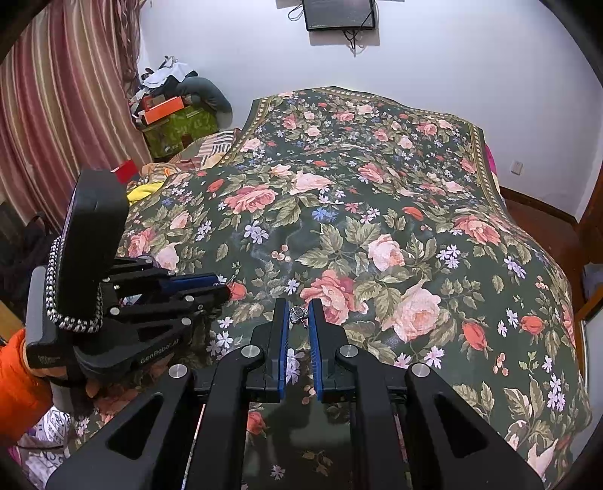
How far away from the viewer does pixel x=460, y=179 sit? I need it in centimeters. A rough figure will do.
45cm.

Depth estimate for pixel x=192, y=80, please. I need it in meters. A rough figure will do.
1.18m.

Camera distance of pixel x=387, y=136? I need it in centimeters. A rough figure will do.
53cm.

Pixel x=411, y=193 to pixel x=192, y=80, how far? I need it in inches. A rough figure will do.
64in.

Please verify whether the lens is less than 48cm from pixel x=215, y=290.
Yes.

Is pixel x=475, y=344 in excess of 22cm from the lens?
No.

